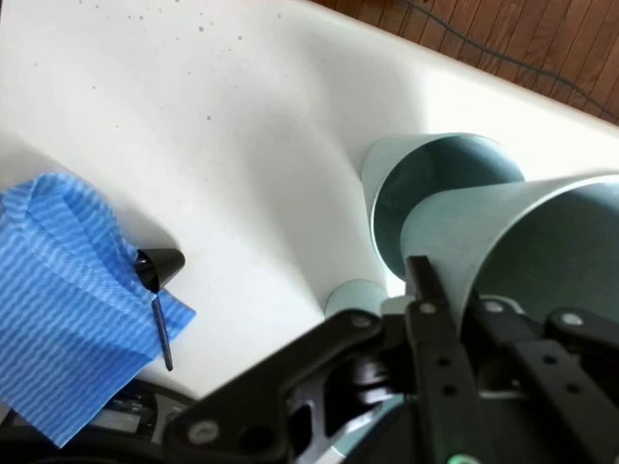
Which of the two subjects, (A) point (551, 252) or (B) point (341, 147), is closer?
(A) point (551, 252)

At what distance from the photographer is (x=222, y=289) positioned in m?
0.388

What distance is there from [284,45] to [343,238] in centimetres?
15.0

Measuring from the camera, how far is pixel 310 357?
0.106 m

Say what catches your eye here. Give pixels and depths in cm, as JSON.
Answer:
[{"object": "cups", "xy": [458, 226], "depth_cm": 16.3}]

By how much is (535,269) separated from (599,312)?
3.6cm

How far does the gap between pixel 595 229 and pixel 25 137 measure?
0.351m

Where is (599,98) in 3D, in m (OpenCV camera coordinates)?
(0.859, -0.396, 1.341)

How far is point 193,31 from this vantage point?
0.323m

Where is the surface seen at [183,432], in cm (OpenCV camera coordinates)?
(-2.2, 3.6, 8.6)

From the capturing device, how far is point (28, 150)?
1.122 ft

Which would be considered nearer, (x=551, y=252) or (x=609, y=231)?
(x=609, y=231)

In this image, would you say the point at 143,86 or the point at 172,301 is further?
the point at 172,301

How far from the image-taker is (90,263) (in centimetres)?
35.0

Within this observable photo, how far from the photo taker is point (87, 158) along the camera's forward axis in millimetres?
347

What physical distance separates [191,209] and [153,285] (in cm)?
6.2

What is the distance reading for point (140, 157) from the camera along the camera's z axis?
349 mm

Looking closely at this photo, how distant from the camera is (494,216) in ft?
0.473
